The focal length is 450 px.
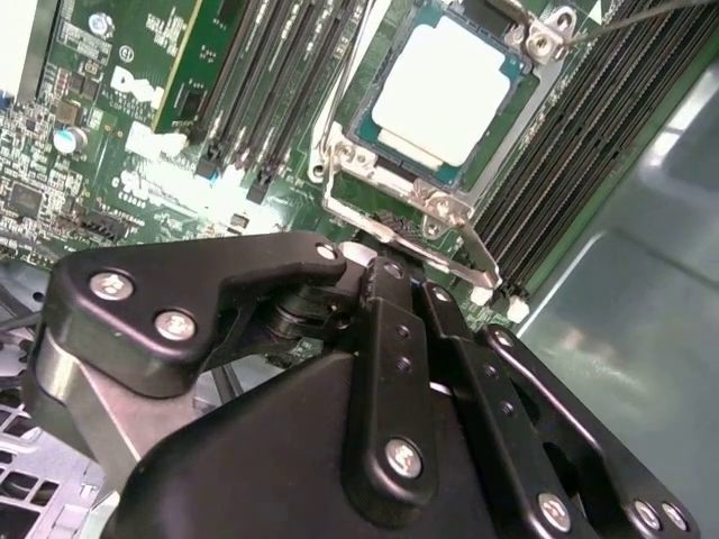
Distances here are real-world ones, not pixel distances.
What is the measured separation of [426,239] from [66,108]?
0.152 metres

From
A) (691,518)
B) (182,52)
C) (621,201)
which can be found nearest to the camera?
(691,518)

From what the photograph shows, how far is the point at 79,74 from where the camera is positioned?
16.3 cm

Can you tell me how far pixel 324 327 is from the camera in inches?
4.46

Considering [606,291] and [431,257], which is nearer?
[431,257]

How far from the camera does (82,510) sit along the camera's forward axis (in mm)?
181

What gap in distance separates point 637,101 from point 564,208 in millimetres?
50

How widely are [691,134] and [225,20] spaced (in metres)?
0.183

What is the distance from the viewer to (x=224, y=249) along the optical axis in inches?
3.63

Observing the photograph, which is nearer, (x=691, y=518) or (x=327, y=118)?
(x=691, y=518)

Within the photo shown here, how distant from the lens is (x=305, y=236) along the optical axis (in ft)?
0.377

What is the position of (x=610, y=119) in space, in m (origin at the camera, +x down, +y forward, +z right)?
(-0.061, 0.182, 0.104)

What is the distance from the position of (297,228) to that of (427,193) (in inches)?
2.28

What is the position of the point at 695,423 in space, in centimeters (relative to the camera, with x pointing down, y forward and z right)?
(4.6, 12.9, 9.9)

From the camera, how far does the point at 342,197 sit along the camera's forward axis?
190 mm

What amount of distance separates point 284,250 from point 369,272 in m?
0.028

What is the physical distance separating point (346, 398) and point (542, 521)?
35 mm

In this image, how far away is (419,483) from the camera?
0.060m

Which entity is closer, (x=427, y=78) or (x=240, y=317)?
(x=240, y=317)

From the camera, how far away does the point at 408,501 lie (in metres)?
0.058

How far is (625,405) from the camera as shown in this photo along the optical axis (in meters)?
0.151

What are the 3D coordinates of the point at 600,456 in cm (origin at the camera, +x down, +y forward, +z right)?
(3.9, 9.1, 5.0)

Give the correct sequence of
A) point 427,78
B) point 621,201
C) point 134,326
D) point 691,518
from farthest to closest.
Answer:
1. point 621,201
2. point 427,78
3. point 691,518
4. point 134,326
